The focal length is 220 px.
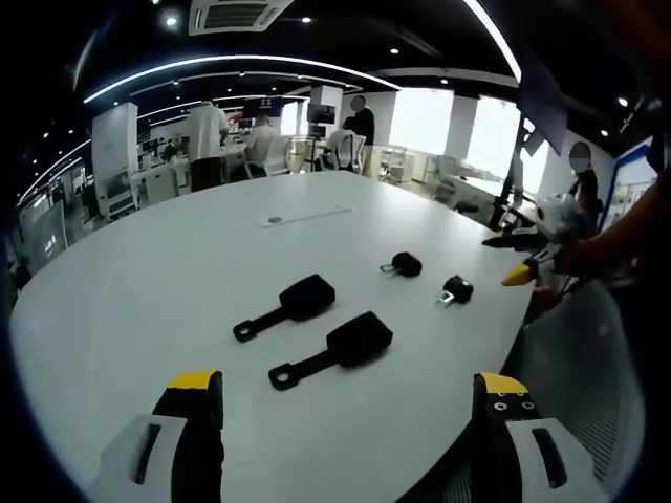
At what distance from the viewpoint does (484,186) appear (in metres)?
2.114

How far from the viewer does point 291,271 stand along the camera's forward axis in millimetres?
396

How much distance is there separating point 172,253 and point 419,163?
4931 millimetres

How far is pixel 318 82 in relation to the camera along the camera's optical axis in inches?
166.02

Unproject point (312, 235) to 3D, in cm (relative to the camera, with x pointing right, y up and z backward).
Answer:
(-8.0, 7.8, -52.1)

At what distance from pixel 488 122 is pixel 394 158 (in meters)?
2.218

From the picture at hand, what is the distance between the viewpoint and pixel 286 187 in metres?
0.862

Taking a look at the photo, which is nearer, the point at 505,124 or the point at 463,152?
the point at 505,124

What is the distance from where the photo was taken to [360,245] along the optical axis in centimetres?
49.8

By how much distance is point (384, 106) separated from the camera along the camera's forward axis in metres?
4.524

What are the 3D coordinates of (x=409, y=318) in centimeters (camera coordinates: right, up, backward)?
(9.8, -7.7, -32.9)

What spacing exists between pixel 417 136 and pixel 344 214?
16.090 feet

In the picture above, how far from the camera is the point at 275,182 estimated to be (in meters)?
0.910

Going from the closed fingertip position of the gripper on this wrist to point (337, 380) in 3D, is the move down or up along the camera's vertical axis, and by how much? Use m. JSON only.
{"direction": "down", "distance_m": 0.073}

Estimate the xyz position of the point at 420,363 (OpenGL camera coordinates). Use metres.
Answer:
(0.098, -0.126, -0.263)

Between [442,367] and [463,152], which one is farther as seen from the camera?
[463,152]

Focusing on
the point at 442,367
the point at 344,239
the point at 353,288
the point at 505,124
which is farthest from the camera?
the point at 505,124

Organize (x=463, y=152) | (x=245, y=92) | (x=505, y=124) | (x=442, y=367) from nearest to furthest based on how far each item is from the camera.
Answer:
(x=442, y=367)
(x=505, y=124)
(x=463, y=152)
(x=245, y=92)

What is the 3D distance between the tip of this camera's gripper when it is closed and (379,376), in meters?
0.152

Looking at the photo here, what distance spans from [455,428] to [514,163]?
120.5 cm

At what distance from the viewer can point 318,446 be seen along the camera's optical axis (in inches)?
6.61

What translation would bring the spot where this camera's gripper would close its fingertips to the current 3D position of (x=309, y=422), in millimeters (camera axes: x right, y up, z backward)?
(-42, -103, -74)

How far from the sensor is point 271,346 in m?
0.264

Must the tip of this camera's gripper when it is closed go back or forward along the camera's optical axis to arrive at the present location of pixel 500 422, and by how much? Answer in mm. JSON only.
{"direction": "back", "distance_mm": 64}

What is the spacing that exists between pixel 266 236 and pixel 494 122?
15.969 feet

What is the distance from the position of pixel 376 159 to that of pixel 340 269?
376.4cm

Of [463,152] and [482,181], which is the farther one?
[463,152]
